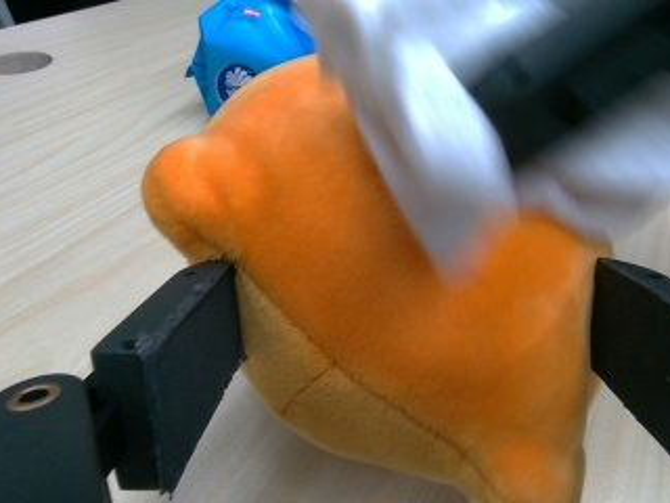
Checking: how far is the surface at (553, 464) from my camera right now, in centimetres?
approximately 8.1 centimeters
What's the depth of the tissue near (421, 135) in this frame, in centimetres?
approximately 6.4 centimeters
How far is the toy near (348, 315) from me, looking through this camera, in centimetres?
approximately 8.5 centimeters
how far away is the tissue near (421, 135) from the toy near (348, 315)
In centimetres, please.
approximately 3.7 centimeters
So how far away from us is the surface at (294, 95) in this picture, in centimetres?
approximately 8.7 centimeters
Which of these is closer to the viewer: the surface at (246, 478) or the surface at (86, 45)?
the surface at (246, 478)
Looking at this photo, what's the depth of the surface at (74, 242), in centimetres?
approximately 23.7 centimeters
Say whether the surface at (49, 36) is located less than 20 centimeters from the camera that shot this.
nope
